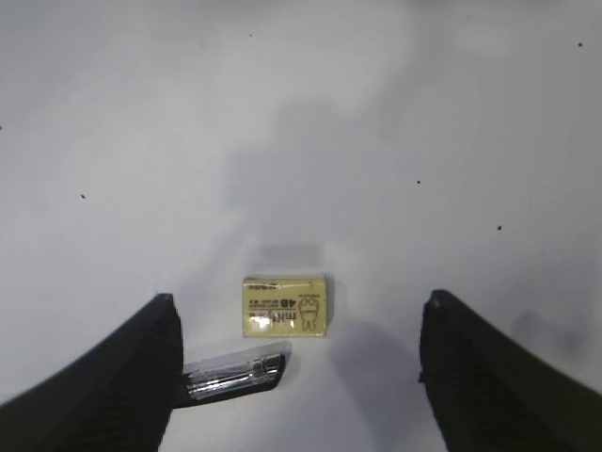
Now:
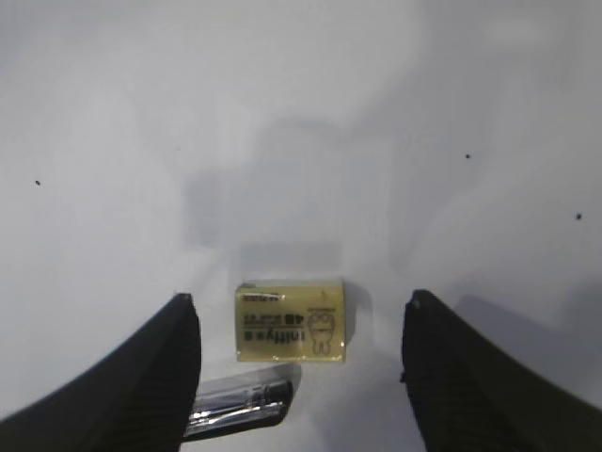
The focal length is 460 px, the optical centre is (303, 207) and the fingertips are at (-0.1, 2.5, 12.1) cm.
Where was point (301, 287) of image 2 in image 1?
[294, 279]
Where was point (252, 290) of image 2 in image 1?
[255, 281]
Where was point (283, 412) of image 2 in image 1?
[278, 378]
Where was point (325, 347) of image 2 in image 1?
[312, 325]
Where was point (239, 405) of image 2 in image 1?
[243, 373]
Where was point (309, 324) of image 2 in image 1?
[299, 307]
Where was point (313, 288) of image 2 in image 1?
[303, 280]
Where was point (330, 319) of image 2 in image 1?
[315, 303]
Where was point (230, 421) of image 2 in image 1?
[237, 386]
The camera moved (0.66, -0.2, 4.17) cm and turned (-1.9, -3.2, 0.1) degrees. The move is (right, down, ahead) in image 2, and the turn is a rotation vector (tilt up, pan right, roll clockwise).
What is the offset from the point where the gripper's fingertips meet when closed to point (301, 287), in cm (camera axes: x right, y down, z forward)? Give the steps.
Match in image 1: (294, 279)
Lens distortion: small
With the camera's turn undone = (294, 279) rotated by (1.9, 3.2, -0.1) degrees = (320, 263)
Parallax in y = 263 - 287 = -24 px
Pixels from centre = 263 - 207 = 56 px
Depth = (focal length * move down - pixels from centre * move ahead) / parallax = (460 * (-0.2) - 56 * 4.17) / (-24) = (-92 - 233.52) / (-24) = -325.52 / (-24) = 13.6 cm
Right of the camera = (x - centre x) * depth / focal length = (301 - 303) * 13.6 / 460 = -0.1 cm
Down from the camera = (y - centre y) * depth / focal length = (287 - 207) * 13.6 / 460 = 2.4 cm
Offset = (right, down, depth) - fingertips = (-0.1, 2.4, 13.6) - (-0.1, 2.5, 12.1) = (0.0, -0.1, 1.5) cm
If I closed now, would that point be between the fingertips? maybe
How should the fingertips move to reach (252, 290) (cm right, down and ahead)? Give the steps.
Match in image 1: (255, 281)
Lens distortion: small
With the camera's turn undone = (255, 281) rotated by (1.9, 3.2, -0.1) degrees = (281, 265)
Parallax in x = 281 - 252 = 29 px
Pixels from centre = 281 - 303 = -22 px
Depth = (focal length * move right - pixels from centre * move ahead) / parallax = (460 * 0.66 - (-22) * 4.17) / 29 = (303.6 - (-91.74)) / 29 = 395.34 / 29 = 13.6 cm
Right of the camera = (x - centre x) * depth / focal length = (252 - 303) * 13.6 / 460 = -1.5 cm
Down from the camera = (y - centre y) * depth / focal length = (290 - 207) * 13.6 / 460 = 2.5 cm
Offset = (right, down, depth) - fingertips = (-1.5, 2.5, 13.6) - (-0.1, 2.5, 12.1) = (-1.4, 0.0, 1.5) cm
If I closed now, would that point be between the fingertips? no
